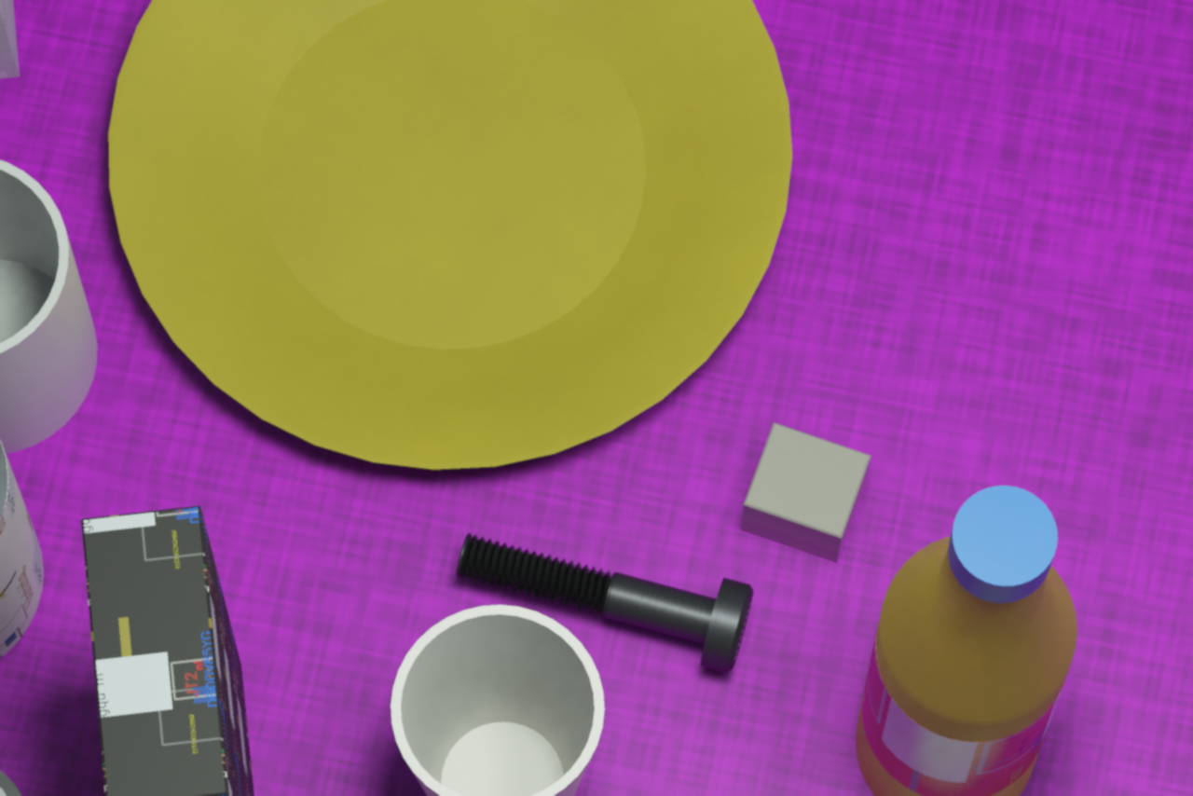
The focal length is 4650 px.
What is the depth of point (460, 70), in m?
1.616
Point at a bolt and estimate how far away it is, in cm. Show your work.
Position in the image: (618, 597)
Edges: (460, 554), (744, 630)
Span in pixels = √((744 - 460)² + (630 - 554)²) = 294 px
Physical span ≈ 9.8 cm
Depth = focal length × physical span / span in pixels = 4650 × 9.8 / 294 = 155.0 cm
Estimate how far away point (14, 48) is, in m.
1.610
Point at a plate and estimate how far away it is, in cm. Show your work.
Position in the image: (449, 209)
Edges: (119, 234), (777, 234)
Span in pixels = 777 - 119 = 658 px
Physical span ≈ 22.3 cm
Depth = focal length × physical span / span in pixels = 4650 × 22.3 / 658 = 157.6 cm
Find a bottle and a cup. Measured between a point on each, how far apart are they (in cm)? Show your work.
Bottle: pixel (968, 655), depth ≈ 137.7 cm
Cup: pixel (498, 706), depth ≈ 152.6 cm
Offset across the image ≈ 14.5 cm
Depth offset = 152.6 - 137.7 = 14.9 cm
Straight-line distance = √(offset across the image² + depth offset²) = √(14.5² + 14.9²) = 20.8 cm
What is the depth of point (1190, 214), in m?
1.604
